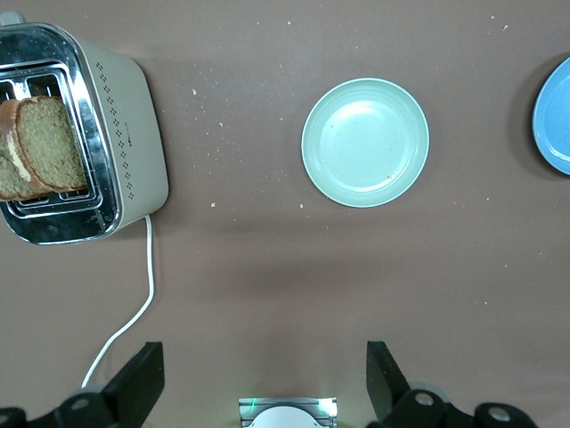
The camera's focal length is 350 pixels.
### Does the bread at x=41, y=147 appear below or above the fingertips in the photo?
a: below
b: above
b

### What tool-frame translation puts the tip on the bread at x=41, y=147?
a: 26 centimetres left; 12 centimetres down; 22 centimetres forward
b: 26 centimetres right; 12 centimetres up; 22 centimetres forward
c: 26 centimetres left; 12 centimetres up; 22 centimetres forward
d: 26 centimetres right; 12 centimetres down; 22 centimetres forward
c

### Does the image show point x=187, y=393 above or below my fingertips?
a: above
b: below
b

